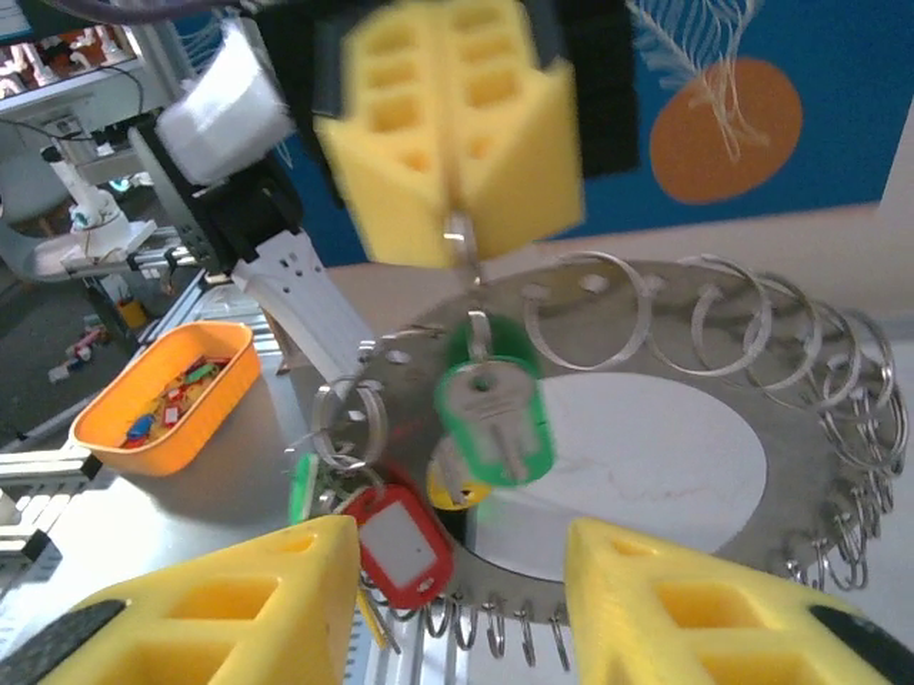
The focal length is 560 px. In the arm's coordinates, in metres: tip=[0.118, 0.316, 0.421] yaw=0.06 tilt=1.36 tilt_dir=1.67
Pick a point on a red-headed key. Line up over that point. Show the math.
Red-headed key: pixel (394, 545)
Going straight down, the gripper lands: below the picture
Gap right in the picture ≈ -0.025 m
Gap up in the picture ≈ 0.028 m
Picture right, in the arm's axes = (cos(yaw), sin(yaw)) = (cos(0.06), sin(0.06)) = (0.998, 0.060)
Picture up, in the arm's axes = (-sin(yaw), cos(yaw)) = (-0.060, 0.998)
Move = gap right · picture right + gap up · picture up = -0.025 · (0.998, 0.060) + 0.028 · (-0.060, 0.998) = (-0.027, 0.026) m
Target = tip + move = (0.118, 0.316) + (-0.027, 0.026) = (0.091, 0.342) m
Distance to move = √((-0.027)² + 0.026²) = 0.037 m
Lined up already (within 0.02 m)? 0.037 ≥ 0.02, so no
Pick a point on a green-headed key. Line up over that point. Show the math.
Green-headed key: pixel (493, 414)
Going straight down, the gripper lands: below the picture
Gap right in the picture ≈ 0.006 m
Gap up in the picture ≈ 0.025 m
Picture right, in the arm's axes = (cos(yaw), sin(yaw)) = (cos(0.06), sin(0.06)) = (0.998, 0.060)
Picture up, in the arm's axes = (-sin(yaw), cos(yaw)) = (-0.060, 0.998)
Move = gap right · picture right + gap up · picture up = 0.006 · (0.998, 0.060) + 0.025 · (-0.060, 0.998) = (0.004, 0.025) m
Target = tip + move = (0.118, 0.316) + (0.004, 0.025) = (0.122, 0.341) m
Distance to move = √(0.004² + 0.025²) = 0.025 m
Lined up already (within 0.02 m)? 0.025 ≥ 0.02, so no
